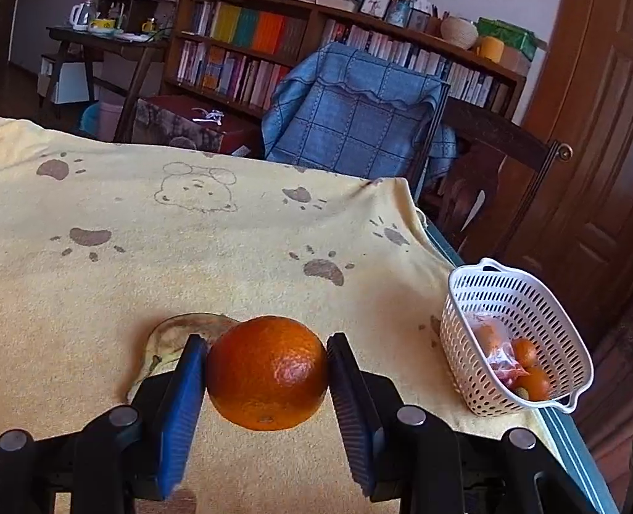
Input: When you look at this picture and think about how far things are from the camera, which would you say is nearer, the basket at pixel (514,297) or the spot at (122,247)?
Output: The spot at (122,247) is closer.
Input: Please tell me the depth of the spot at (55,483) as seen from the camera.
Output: Roughly 53 millimetres.
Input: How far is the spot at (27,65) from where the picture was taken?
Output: It's about 3037 millimetres away.
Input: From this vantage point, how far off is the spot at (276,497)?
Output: Somewhere near 202 millimetres.
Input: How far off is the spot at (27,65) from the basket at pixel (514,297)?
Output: The distance is about 4965 millimetres.
